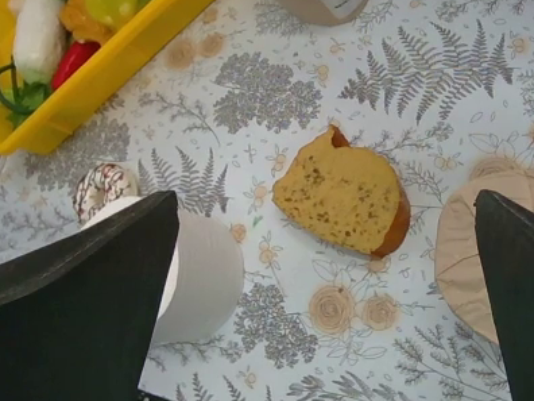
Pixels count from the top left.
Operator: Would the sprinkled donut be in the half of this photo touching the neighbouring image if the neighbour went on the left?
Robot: yes
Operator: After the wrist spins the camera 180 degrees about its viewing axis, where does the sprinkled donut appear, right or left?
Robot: right
